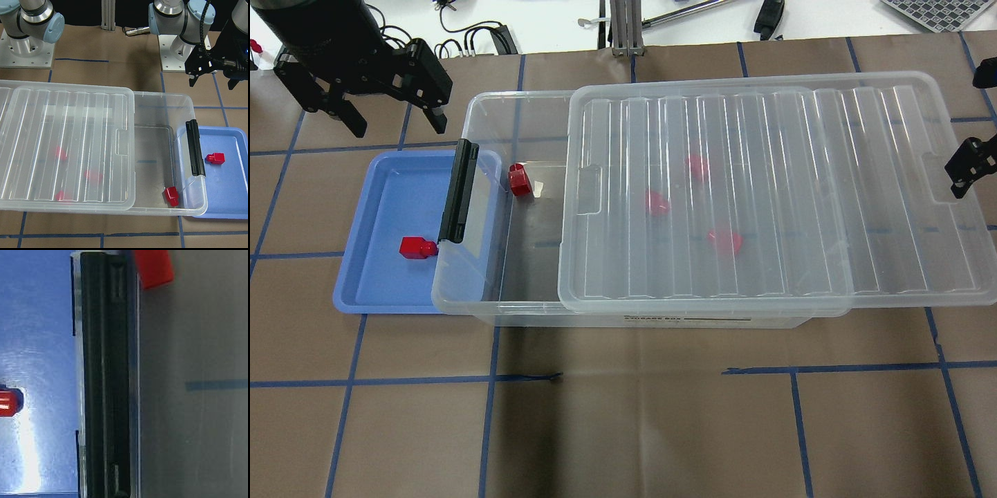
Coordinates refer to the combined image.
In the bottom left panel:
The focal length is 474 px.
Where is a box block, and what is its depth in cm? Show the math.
Location: (153, 253)
Edge pixels: (134, 259), (168, 250)
Size in the image = sqrt((168 - 134)^2 + (259 - 250)^2) = 35 px
Real size: about 3.3 cm
Distance = focal length * real size / size in the image = 474 * 3.3 / 35 = 44.7 cm
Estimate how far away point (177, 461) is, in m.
0.522
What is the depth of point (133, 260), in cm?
47.1
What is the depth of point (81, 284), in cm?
32.4
